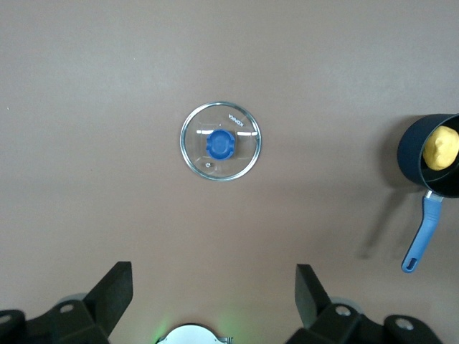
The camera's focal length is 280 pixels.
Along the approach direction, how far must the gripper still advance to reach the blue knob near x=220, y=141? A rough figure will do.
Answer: Looks like 0.39 metres.
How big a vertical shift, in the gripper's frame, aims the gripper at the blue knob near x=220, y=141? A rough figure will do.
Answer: Offset is 0.09 metres up.
